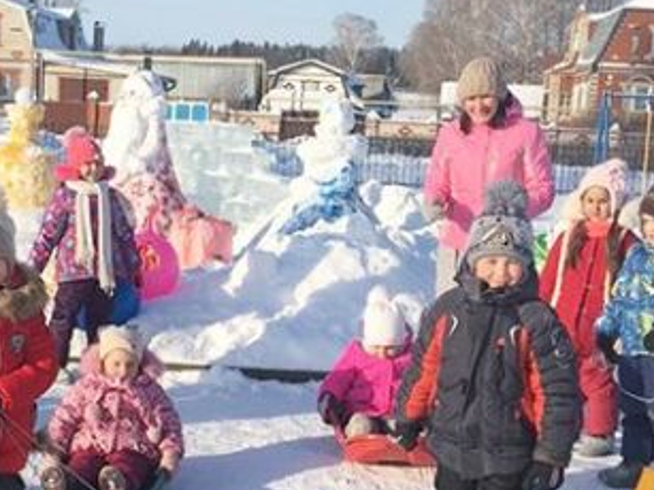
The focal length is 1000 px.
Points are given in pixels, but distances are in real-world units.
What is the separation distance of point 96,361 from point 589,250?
277 centimetres

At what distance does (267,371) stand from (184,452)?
1.90 meters

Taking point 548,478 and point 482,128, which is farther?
point 482,128

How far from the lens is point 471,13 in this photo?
196 feet

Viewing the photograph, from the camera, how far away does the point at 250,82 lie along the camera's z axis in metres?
52.3

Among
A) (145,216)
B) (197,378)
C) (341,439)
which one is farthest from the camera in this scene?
(145,216)

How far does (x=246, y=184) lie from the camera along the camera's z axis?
13.1 meters

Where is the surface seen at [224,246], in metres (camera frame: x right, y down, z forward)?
(-1.00, 0.01, 9.68)

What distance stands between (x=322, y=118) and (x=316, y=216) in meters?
1.83

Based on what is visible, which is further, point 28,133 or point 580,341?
point 28,133

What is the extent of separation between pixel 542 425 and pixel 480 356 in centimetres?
30

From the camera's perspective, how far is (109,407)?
14.8ft

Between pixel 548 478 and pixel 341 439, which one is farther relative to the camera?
pixel 341 439

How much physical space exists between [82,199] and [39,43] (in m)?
46.3

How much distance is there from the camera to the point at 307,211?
36.6ft

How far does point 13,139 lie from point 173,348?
486cm

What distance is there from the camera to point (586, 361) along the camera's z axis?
225 inches

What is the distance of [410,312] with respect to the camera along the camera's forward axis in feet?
20.1

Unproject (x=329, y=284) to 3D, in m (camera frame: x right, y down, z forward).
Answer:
(0.01, 0.32, 8.02)

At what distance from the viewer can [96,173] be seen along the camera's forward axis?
6.17 meters

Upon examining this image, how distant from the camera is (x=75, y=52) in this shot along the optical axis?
52.4m

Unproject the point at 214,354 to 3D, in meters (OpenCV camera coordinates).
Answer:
(-0.80, 0.77, 6.97)

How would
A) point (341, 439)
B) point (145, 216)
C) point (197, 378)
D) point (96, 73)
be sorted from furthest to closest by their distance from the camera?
point (96, 73)
point (145, 216)
point (197, 378)
point (341, 439)
